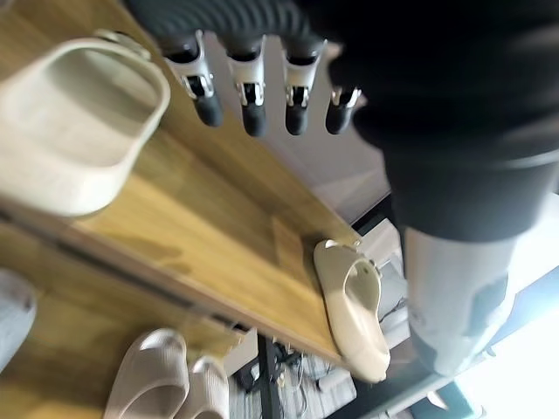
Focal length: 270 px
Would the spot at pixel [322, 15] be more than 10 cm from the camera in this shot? no
